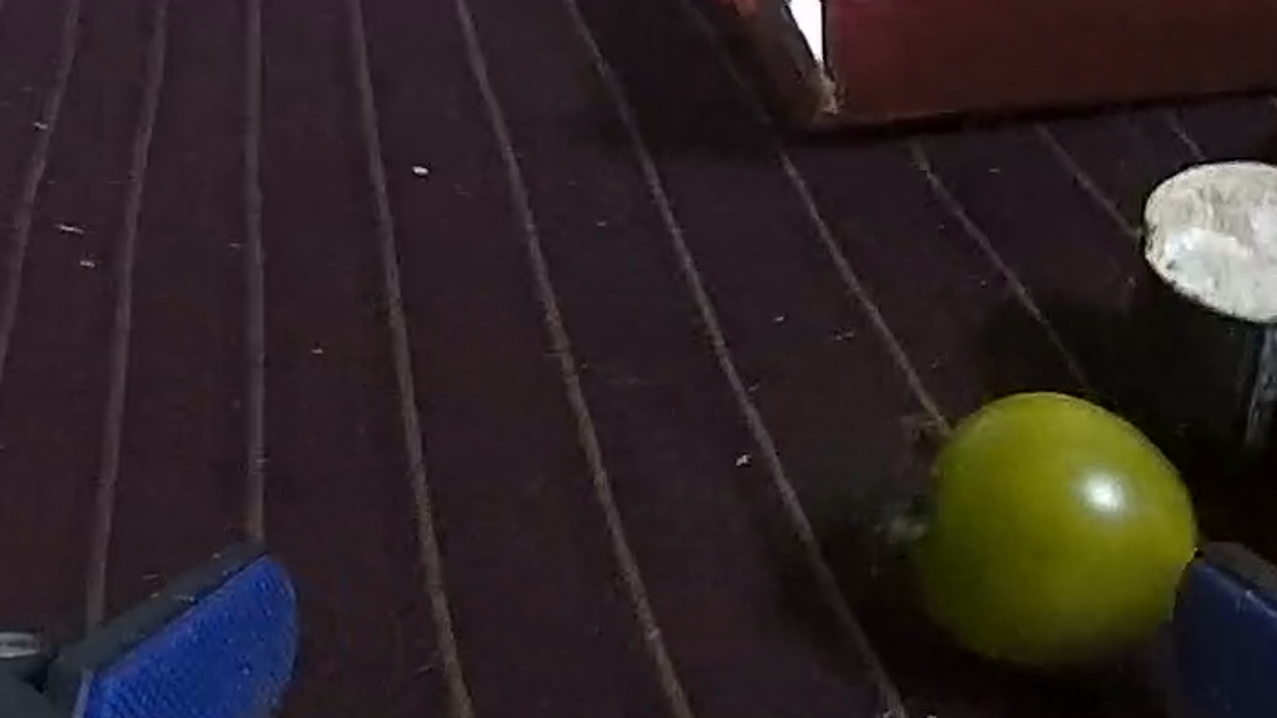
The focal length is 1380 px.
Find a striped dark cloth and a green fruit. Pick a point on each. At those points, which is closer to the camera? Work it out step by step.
Striped dark cloth: at (176, 154), depth ≈ 27.2 cm
Green fruit: at (1061, 533), depth ≈ 14.9 cm
Depths: 14.9 < 27.2
Answer: green fruit
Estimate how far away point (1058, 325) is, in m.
0.217
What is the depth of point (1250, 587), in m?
0.117
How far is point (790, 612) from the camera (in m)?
0.173
